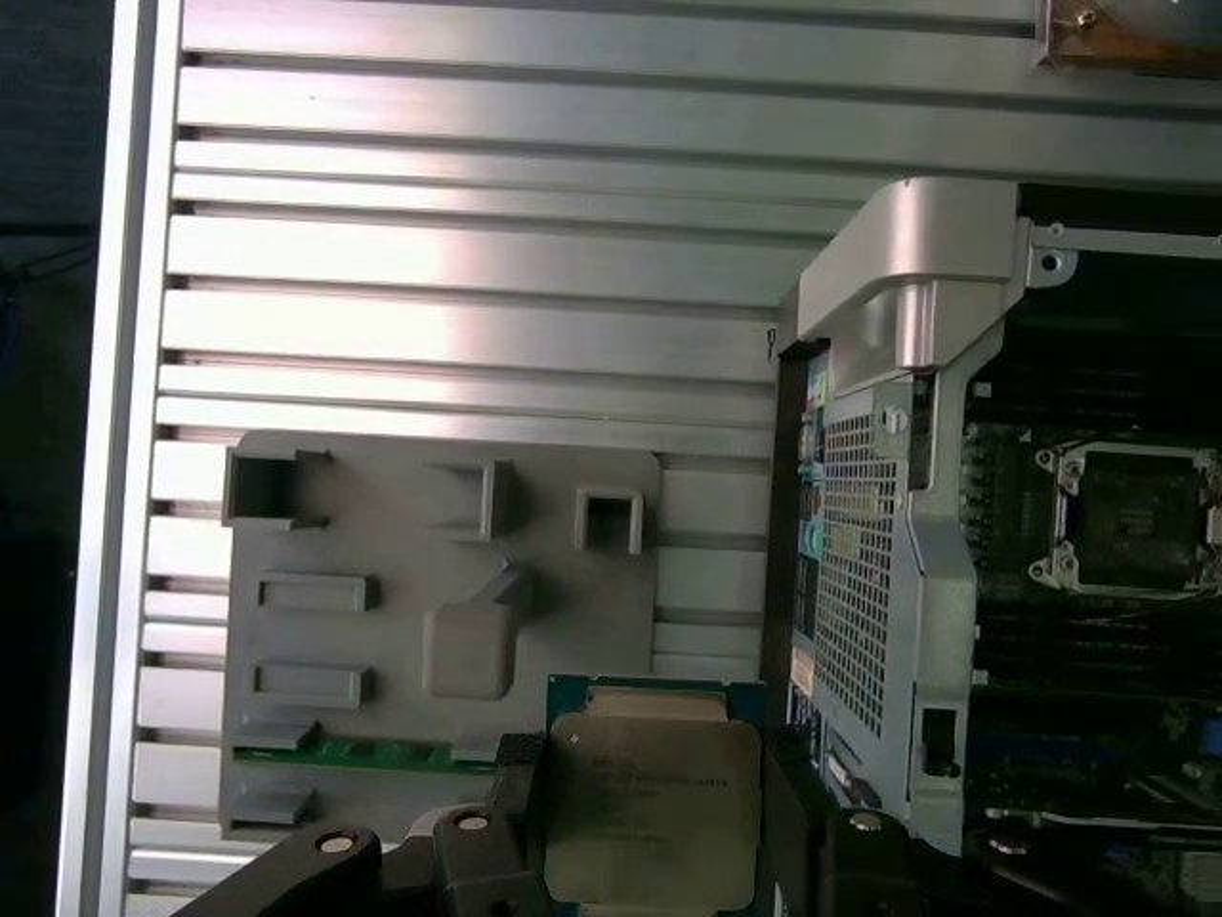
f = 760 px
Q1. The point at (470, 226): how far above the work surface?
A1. 0.000 m

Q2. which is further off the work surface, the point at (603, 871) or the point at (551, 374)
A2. The point at (603, 871)

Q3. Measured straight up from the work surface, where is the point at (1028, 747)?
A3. 0.032 m

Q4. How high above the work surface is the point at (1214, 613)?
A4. 0.025 m

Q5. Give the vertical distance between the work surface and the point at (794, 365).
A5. 0.019 m

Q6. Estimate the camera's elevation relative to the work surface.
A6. 0.395 m

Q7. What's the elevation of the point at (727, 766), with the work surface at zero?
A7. 0.244 m

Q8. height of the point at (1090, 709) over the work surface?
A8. 0.024 m

